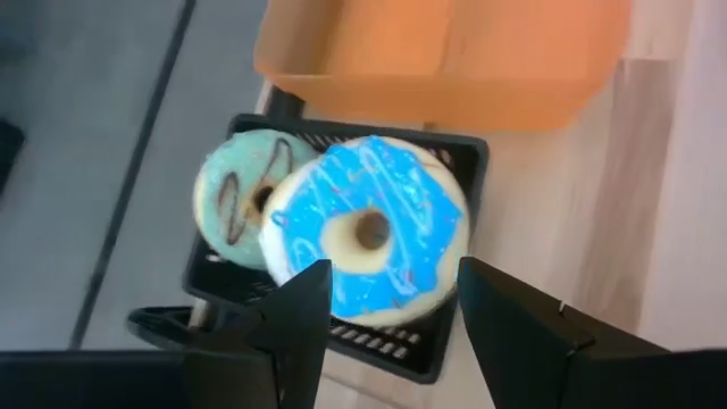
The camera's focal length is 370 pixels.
Tell me the horizontal and vertical moves to align the end effector with the donut located at (x=367, y=209). In millimeters, please. Format: JSON Positive means left and up.

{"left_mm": 10, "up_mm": 1}

How far left/right, up/down and in/out from the fingertips is the black basket located at (x=404, y=350)? In millimeters, please. Format: JSON Count left and up and forward as positive.

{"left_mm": -8, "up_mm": -66, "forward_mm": 42}

Looking down the gripper's axis, how far ahead of the tips is the donut located at (x=367, y=209)? In millimeters, please. Format: JSON

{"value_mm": 52}

